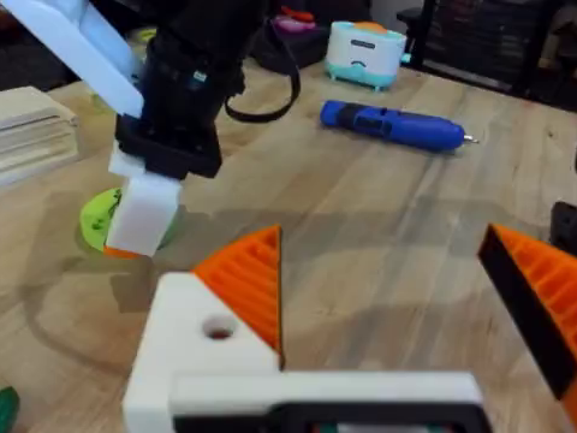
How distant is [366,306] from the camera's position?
38.0 centimetres

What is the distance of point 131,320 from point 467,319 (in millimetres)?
280

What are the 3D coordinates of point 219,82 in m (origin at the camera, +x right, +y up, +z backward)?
(-0.043, 0.083, -0.271)

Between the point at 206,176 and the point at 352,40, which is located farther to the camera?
the point at 352,40

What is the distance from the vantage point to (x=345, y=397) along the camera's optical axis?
10.1 cm

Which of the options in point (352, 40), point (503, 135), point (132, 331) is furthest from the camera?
point (352, 40)

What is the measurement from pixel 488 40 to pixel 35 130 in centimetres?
159.5

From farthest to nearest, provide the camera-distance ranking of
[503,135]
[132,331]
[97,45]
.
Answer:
1. [503,135]
2. [132,331]
3. [97,45]

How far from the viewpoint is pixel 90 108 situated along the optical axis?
0.612 meters

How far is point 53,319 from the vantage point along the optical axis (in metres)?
0.329

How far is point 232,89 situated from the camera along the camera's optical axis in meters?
0.287

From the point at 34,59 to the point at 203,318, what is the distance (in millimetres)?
3412

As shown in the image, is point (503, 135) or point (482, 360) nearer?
point (482, 360)

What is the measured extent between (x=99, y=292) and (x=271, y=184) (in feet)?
0.764

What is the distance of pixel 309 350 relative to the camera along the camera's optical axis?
336 millimetres

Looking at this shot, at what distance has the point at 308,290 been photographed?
386mm

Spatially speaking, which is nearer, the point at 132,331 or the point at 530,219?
the point at 132,331

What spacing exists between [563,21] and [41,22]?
196.3 cm

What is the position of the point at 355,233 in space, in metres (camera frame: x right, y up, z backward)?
(0.070, -0.018, -0.459)

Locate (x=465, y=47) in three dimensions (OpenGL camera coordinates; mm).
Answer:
(657, 626, -1646)

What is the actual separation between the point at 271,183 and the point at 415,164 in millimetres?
211

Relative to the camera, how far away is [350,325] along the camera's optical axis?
0.361 metres

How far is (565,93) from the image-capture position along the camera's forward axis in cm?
163.5
